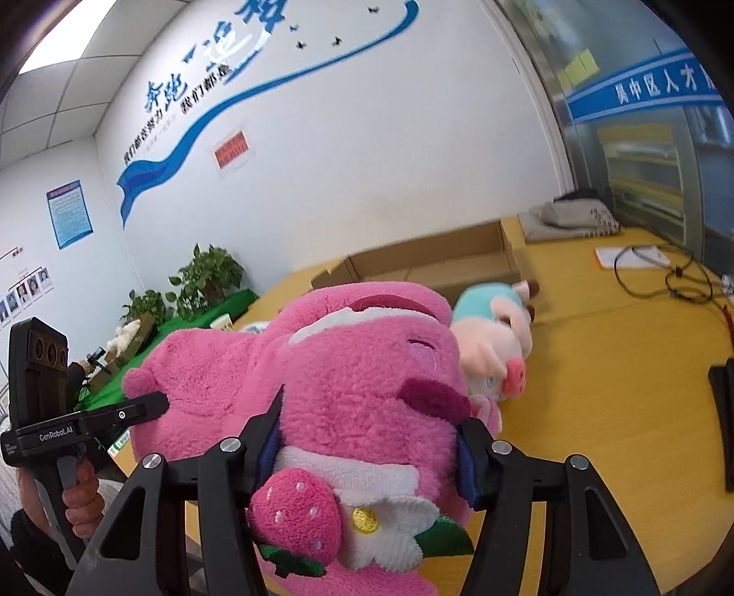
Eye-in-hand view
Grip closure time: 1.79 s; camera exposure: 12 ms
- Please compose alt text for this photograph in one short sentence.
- A black gripper holds a pink plush toy with a strawberry and a white flower above a table in an office.
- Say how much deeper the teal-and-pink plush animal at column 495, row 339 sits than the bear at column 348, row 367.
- Approx. 14.7 cm
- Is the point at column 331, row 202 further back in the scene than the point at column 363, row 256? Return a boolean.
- True
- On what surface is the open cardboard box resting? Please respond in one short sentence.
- The open cardboard box is resting on the yellow-brown tabletop.
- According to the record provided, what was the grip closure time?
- 1.79 s
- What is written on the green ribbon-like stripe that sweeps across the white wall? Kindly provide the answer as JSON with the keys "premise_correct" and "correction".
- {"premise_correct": false, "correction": "The ribbon-like stripe on the white wall is blue, not green."}
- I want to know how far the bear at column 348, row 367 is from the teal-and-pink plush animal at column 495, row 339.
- Approx. 19.6 cm
